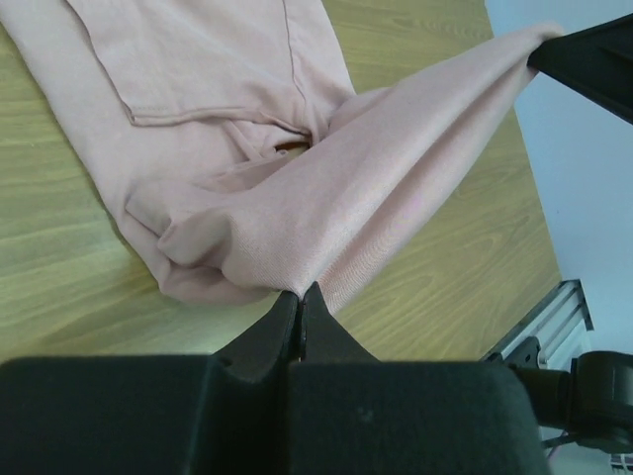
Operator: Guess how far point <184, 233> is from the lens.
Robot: 19.7 centimetres
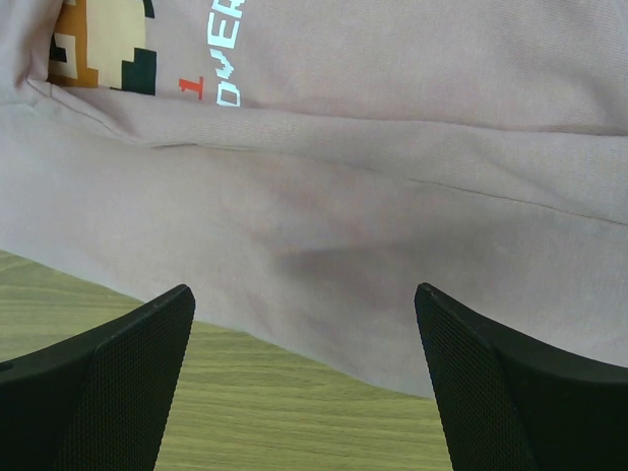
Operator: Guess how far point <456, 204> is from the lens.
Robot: 16.3 centimetres
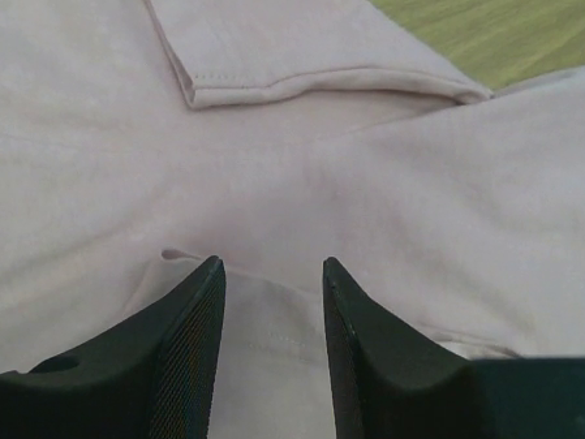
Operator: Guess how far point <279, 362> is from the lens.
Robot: 19.4 centimetres
